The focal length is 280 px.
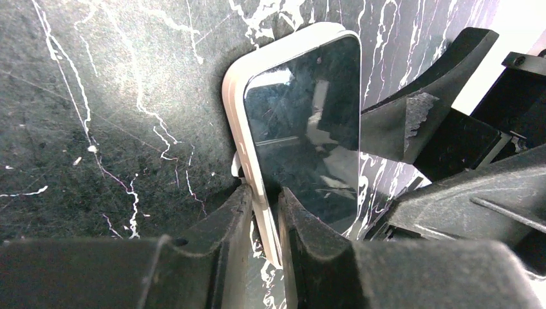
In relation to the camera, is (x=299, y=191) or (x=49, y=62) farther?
(x=299, y=191)

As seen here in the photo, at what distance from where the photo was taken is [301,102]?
0.129m

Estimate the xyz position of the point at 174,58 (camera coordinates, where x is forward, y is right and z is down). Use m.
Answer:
(0.095, -0.032, -0.034)

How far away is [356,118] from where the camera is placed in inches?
6.32

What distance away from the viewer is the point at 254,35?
0.116 metres

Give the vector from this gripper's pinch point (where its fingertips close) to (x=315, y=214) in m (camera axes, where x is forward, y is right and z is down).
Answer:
(0.022, 0.031, 0.017)

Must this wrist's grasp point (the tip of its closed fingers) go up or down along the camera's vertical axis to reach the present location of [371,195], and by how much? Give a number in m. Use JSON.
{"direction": "down", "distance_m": 0.027}

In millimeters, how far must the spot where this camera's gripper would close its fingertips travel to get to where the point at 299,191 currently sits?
20

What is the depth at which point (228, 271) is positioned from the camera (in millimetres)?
83

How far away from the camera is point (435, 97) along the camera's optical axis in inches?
7.29

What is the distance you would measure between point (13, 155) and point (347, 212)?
0.180m

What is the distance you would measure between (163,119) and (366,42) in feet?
0.481

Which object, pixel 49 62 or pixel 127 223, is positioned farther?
pixel 127 223

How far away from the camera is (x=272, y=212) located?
0.149 meters

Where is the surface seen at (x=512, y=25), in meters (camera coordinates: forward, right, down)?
(0.458, 0.407, -0.219)

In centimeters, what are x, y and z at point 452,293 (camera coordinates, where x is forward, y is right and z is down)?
(3.0, 2.0, 1.5)

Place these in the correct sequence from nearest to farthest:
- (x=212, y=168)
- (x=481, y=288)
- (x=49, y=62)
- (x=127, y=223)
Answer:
(x=481, y=288), (x=49, y=62), (x=127, y=223), (x=212, y=168)

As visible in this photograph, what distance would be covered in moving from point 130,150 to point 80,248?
0.069 m

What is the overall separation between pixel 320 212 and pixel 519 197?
95 mm

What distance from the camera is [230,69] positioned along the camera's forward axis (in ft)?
0.363

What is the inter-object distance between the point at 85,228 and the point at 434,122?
214 millimetres

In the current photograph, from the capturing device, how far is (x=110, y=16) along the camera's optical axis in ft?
0.255

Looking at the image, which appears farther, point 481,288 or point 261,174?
point 261,174

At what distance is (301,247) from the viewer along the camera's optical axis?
0.234ft

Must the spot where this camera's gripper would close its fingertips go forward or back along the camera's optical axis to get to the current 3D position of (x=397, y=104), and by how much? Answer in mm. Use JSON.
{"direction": "forward", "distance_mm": 33}

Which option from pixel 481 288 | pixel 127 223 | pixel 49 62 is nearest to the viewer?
pixel 481 288

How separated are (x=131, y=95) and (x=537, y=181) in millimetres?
162
